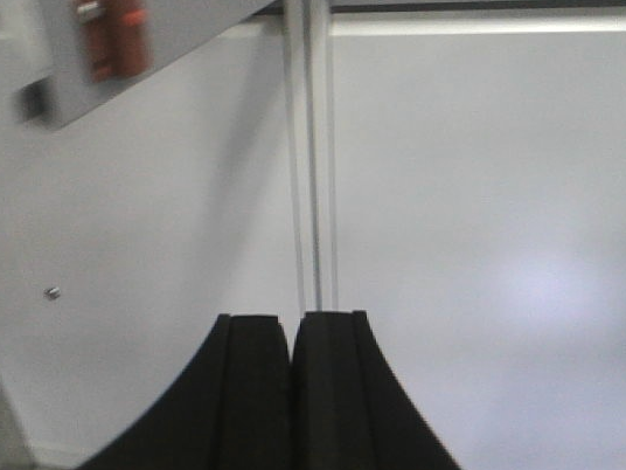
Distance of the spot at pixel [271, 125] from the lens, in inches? 26 inches
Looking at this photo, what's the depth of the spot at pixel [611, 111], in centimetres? 57 centimetres
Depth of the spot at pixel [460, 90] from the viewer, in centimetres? 59 centimetres
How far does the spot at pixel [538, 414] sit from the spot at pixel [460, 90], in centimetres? 46 centimetres
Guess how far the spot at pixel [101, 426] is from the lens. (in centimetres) 98 centimetres
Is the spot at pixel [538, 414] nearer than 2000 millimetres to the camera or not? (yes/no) yes
